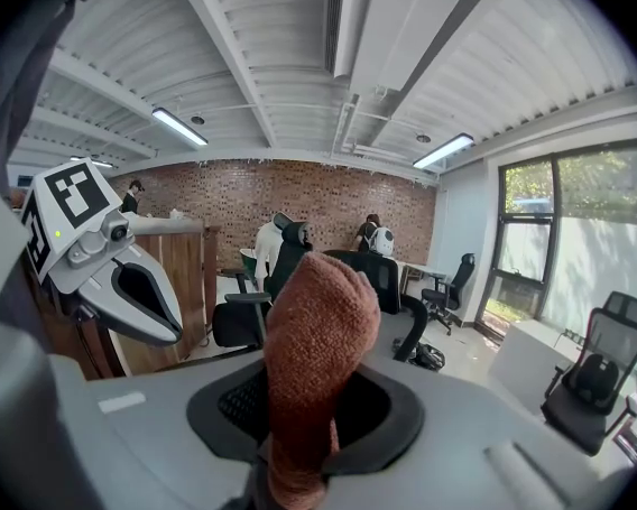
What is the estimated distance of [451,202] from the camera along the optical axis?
9.011ft

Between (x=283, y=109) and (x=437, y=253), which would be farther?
(x=437, y=253)

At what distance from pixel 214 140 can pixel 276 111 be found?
1.702m

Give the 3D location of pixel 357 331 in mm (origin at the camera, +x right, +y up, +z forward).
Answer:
(17, -33, 69)

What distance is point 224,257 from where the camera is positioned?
3117 millimetres

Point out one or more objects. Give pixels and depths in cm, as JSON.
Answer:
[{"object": "brown cloth", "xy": [313, 336], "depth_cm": 6.7}]

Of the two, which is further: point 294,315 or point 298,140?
point 298,140

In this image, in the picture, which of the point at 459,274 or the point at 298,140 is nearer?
the point at 459,274

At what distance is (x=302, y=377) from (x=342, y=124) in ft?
9.349

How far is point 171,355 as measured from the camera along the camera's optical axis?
2.361 ft

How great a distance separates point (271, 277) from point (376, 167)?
2.951 meters

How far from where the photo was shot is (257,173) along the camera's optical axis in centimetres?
298.4

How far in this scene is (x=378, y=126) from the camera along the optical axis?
220.1 cm

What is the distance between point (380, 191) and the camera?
314.6 centimetres

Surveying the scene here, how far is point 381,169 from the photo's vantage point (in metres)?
3.050

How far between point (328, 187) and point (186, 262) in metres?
2.747

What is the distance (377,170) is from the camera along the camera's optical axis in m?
3.057

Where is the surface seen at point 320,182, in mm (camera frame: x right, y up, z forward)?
(39, 1375, 3069)
